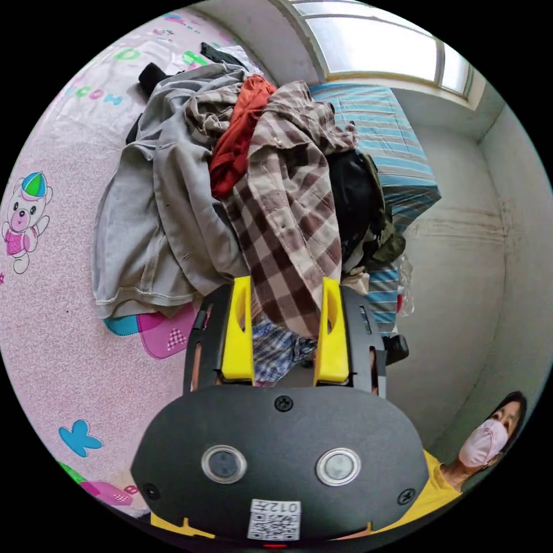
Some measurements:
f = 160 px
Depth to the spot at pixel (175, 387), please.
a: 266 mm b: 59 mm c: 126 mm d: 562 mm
a
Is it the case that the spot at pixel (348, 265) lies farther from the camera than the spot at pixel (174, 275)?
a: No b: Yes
b
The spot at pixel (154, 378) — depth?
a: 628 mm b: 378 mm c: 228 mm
c
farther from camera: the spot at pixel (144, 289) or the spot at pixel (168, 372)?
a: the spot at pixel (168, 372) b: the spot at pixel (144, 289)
a
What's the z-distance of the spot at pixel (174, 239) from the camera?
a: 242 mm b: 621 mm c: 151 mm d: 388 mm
a
